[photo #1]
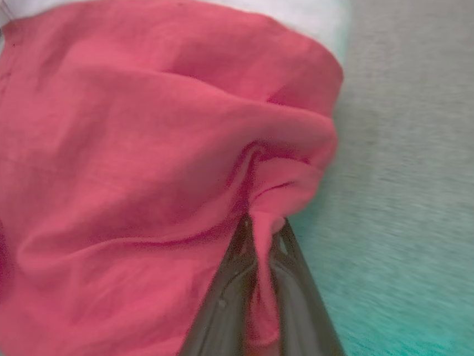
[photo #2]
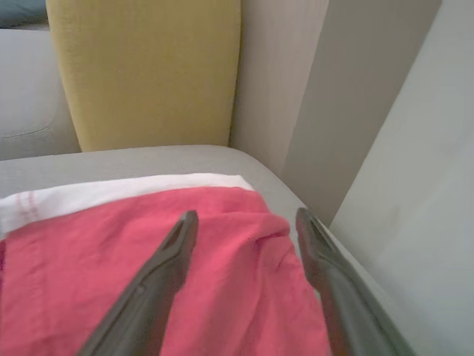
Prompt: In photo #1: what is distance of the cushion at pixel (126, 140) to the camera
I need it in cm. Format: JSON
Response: {"result_cm": 9.5}

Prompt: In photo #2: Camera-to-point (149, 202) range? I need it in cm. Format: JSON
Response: {"result_cm": 14.2}

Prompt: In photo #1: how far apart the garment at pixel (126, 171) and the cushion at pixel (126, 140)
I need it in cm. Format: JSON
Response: {"result_cm": 1.1}

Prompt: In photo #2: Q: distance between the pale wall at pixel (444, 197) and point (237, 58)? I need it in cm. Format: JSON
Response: {"result_cm": 45.7}

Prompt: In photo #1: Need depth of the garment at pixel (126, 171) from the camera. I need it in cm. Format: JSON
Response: {"result_cm": 9.3}

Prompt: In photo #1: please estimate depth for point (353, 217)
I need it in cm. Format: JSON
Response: {"result_cm": 9.9}

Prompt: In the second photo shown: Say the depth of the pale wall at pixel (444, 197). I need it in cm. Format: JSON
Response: {"result_cm": 41.3}

